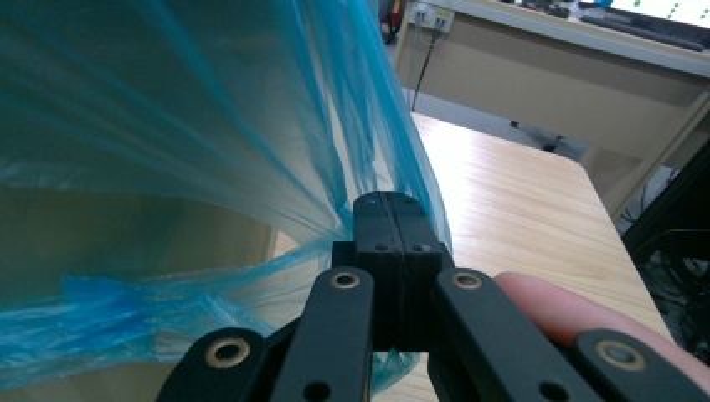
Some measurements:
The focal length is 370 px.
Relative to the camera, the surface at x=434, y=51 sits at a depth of 59.2in.
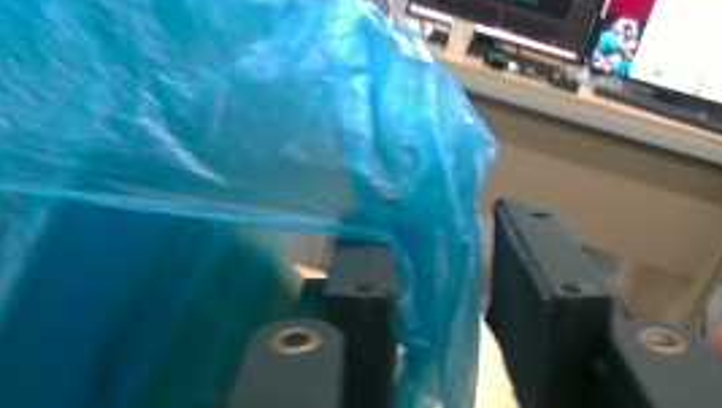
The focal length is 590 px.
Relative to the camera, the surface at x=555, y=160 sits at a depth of 64.4in.
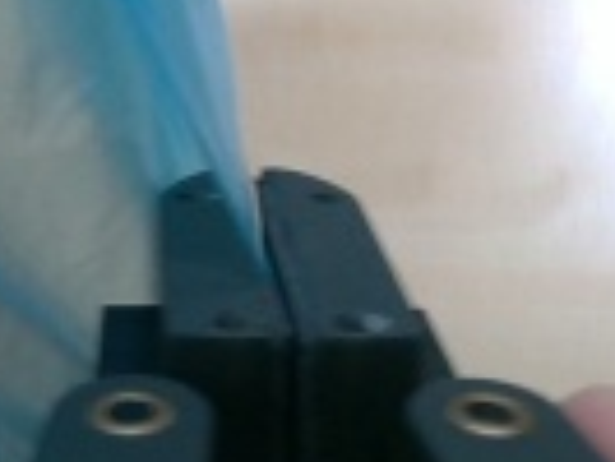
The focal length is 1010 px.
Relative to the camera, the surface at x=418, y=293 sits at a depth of 9.6in.
